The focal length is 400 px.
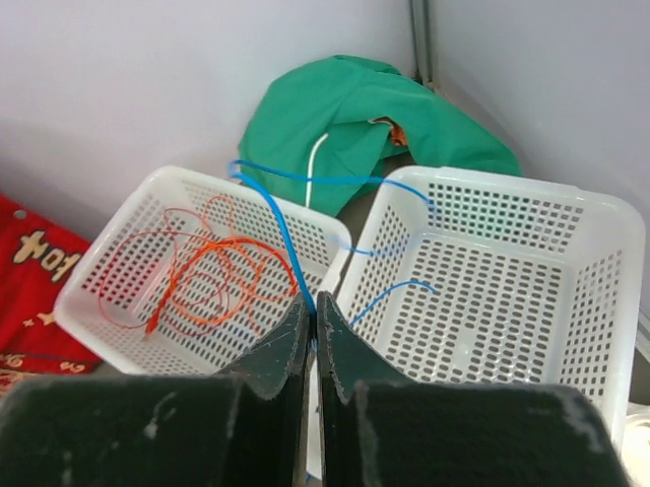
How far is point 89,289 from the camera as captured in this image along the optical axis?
553mm

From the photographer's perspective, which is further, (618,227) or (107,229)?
(107,229)

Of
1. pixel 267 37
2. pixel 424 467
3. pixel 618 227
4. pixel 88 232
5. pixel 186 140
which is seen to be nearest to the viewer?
pixel 424 467

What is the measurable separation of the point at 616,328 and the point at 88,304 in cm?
62.2

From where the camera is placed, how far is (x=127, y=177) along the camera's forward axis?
624mm

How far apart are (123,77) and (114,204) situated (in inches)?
8.90

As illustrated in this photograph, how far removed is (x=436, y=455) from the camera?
0.099 feet

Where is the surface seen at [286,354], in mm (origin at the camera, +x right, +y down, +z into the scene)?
(-8, 24, 88)

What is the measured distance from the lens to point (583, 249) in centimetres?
43.8

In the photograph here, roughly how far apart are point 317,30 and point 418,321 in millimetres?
423

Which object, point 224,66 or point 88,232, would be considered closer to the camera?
point 224,66

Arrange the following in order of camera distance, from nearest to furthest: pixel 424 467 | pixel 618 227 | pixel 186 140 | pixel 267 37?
pixel 424 467 → pixel 618 227 → pixel 267 37 → pixel 186 140

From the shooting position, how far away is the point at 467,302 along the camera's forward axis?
1.602 ft

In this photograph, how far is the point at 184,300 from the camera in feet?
1.955

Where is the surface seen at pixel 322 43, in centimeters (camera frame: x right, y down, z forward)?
(-0.4, -29.8, 57.8)

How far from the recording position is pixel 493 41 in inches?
18.73

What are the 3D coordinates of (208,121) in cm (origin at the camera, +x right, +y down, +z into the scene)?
(-17.7, -19.2, 60.5)

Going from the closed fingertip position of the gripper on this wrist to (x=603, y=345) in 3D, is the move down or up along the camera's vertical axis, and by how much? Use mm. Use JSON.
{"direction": "down", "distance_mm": 70}

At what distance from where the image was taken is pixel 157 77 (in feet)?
1.718

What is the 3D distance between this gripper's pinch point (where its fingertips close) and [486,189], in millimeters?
358

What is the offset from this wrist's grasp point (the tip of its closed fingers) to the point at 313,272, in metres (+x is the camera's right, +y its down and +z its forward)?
(-0.013, 0.016, 0.412)

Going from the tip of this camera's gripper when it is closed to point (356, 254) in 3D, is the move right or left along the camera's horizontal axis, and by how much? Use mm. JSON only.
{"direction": "right", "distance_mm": 40}

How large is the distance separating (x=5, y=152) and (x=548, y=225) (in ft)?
2.255

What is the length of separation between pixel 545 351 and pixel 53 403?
19.74 inches

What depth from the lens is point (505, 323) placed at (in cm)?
46.6

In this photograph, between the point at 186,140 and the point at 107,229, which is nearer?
the point at 107,229

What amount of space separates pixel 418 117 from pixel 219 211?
0.316m
